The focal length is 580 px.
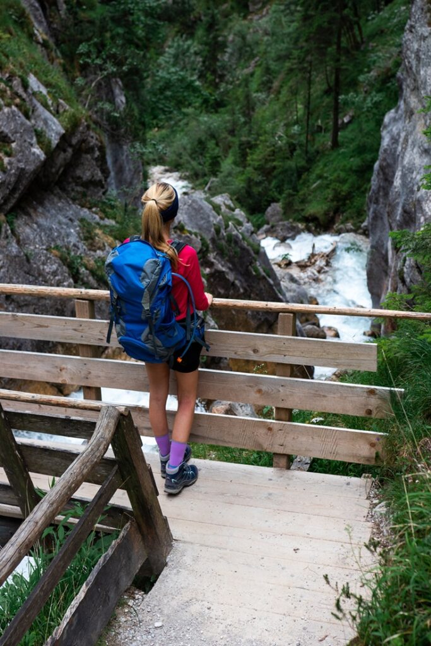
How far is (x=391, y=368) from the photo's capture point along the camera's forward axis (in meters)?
4.60

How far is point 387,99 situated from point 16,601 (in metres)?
27.5

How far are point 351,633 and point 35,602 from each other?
5.13ft

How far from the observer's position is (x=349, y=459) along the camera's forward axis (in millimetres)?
4328

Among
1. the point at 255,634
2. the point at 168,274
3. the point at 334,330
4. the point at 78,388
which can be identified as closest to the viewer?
the point at 255,634

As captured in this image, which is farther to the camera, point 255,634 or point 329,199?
point 329,199

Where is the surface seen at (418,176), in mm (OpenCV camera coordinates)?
(3609, -2606, 10297)

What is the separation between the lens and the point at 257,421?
453 centimetres

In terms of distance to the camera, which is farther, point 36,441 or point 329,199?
point 329,199

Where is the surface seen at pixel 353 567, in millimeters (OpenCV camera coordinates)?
(804, 1430, 3391)

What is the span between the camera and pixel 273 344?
14.3ft

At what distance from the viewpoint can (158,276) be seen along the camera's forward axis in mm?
3389

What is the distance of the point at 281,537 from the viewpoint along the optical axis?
147 inches

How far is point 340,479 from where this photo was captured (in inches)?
172

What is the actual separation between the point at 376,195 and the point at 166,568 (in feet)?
47.5

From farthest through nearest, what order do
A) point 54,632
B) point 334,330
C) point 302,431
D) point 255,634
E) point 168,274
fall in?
point 334,330 → point 302,431 → point 168,274 → point 255,634 → point 54,632

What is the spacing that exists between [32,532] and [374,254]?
1526cm

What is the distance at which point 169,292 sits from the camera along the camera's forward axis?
351 centimetres

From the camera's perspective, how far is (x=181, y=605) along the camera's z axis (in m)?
3.15

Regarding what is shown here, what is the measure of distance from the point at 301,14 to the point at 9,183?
22.1 m

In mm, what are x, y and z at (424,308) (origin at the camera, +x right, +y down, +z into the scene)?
(1760, -125, 4887)

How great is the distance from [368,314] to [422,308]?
945mm

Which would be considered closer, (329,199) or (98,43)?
(98,43)
